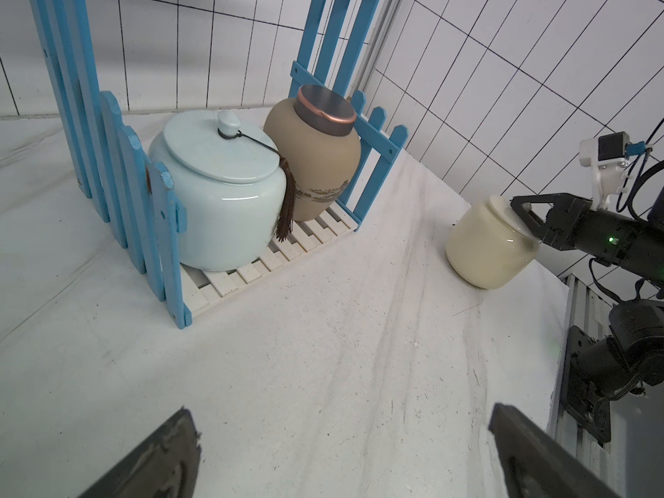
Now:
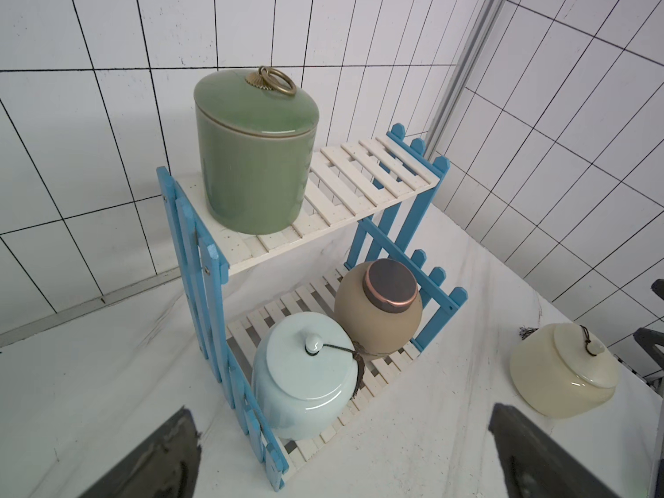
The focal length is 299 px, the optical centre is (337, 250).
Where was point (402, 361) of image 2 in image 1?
[339, 228]
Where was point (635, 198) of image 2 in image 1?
[553, 100]
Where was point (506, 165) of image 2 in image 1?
[442, 77]
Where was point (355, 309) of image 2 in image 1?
[285, 128]
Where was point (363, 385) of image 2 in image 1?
[294, 239]
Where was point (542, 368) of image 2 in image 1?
[476, 232]
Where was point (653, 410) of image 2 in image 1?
[563, 295]
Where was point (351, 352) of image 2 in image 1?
[277, 154]
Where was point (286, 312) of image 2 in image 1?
hidden
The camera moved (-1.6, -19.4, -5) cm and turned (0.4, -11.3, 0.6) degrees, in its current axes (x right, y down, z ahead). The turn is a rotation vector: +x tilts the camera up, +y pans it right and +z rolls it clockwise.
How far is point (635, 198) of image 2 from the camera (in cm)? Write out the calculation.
Same point in image 1: (553, 100)
Lens distortion: small, but non-square pixels can throw off triangulation
Estimated depth ≈ 55.9 cm
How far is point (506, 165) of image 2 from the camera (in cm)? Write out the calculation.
Same point in image 1: (442, 77)
Lens distortion: small, but non-square pixels can throw off triangulation
Estimated depth ≈ 68.8 cm
